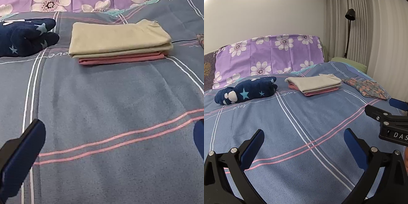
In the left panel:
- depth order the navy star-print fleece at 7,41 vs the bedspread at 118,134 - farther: the navy star-print fleece
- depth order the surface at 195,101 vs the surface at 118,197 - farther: the surface at 195,101
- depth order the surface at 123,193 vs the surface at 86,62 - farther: the surface at 86,62
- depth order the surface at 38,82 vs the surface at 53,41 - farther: the surface at 53,41
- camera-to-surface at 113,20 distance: 73 cm
